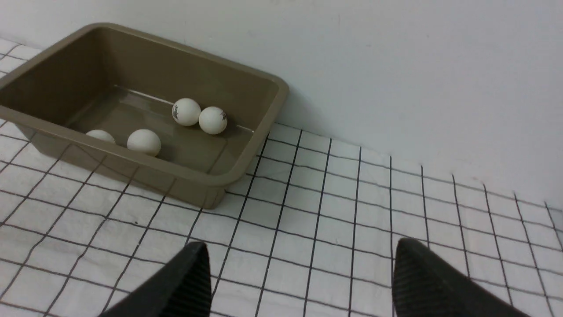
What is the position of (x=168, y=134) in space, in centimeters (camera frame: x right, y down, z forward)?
(-17.4, -4.5, 57.3)

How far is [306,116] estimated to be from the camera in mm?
619

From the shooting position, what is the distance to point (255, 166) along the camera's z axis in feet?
1.84

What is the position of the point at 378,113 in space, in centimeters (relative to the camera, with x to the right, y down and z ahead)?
(12.9, -7.7, 58.3)

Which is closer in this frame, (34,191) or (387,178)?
(34,191)

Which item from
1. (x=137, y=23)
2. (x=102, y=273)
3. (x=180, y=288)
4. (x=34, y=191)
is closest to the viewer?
(x=180, y=288)

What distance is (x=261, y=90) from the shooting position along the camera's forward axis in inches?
22.37

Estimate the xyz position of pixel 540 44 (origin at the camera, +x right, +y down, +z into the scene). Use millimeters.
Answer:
(290, -141, 464)

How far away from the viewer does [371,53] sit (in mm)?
523

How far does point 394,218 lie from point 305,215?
0.405 feet

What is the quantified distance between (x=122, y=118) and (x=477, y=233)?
0.52 metres

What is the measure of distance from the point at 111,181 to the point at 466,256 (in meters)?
0.46

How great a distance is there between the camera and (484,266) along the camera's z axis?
19.91 inches

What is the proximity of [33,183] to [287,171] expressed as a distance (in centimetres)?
31.4

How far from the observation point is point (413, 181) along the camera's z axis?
59.5 centimetres

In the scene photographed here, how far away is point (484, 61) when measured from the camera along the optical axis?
0.49 meters

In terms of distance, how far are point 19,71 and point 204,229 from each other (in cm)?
28.8

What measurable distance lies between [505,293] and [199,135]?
45.1cm

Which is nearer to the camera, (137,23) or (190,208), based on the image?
(190,208)

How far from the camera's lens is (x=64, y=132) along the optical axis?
1.385 ft

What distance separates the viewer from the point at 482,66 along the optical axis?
0.50 metres

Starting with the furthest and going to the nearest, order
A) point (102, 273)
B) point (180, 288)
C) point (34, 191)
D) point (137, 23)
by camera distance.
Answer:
point (137, 23), point (34, 191), point (102, 273), point (180, 288)
